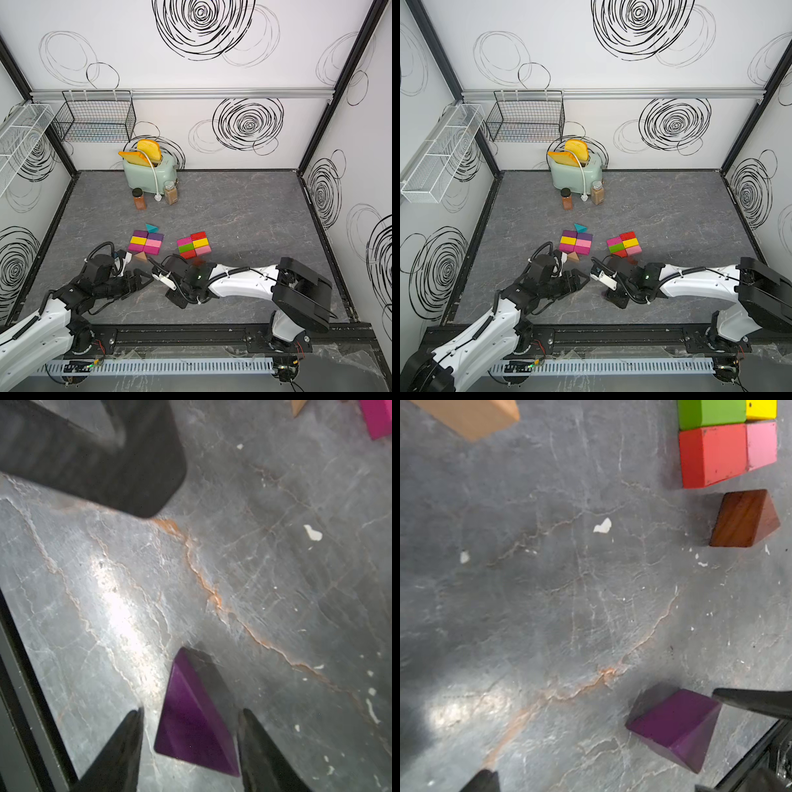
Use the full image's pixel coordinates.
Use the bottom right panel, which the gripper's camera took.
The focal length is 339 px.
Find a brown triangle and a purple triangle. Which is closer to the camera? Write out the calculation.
Brown triangle: pixel (741, 518), depth ≈ 22.4 cm
Purple triangle: pixel (675, 727), depth ≈ 17.9 cm
Compare the depths: 17.9 < 22.4
Closer: purple triangle
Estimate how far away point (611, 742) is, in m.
0.172
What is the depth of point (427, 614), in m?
0.101
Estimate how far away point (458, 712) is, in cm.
11.1
